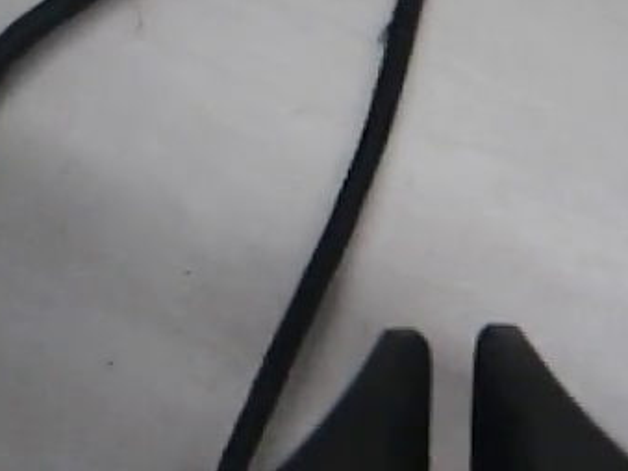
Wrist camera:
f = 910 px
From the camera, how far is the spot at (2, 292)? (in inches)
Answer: roughly 9 inches
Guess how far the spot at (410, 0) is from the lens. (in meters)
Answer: roughly 0.22 meters
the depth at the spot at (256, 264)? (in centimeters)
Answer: roughly 22 centimeters
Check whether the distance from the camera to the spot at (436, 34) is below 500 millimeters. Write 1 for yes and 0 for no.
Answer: 1
